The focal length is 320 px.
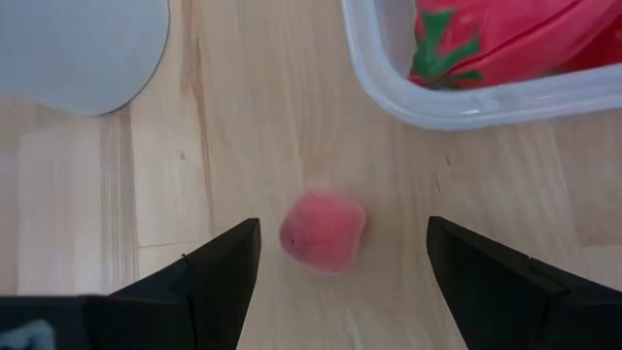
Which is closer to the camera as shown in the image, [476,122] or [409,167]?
[476,122]

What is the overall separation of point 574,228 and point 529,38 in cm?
6.6

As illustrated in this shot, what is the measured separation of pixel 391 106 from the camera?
0.073 m

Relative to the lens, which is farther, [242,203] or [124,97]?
[124,97]

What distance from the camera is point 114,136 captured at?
0.579ft

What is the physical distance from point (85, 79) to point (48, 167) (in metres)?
0.082

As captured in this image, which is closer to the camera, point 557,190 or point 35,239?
point 557,190

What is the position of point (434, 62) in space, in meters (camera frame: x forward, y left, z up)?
(0.087, -0.034, 0.032)

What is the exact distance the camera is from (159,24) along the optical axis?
0.166 m

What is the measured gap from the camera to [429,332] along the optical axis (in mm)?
114

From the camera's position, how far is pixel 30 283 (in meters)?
0.187

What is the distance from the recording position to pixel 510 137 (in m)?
0.111

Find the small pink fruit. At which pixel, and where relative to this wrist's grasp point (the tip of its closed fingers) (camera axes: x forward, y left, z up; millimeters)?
(323,230), offset (-2, 6, 0)

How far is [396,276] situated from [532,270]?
58 mm

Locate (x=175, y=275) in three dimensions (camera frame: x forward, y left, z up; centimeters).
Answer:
(6.5, 2.8, -2.1)

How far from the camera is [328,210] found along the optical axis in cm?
11.1

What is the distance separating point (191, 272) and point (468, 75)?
86mm

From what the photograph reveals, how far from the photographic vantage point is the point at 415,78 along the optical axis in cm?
9.3
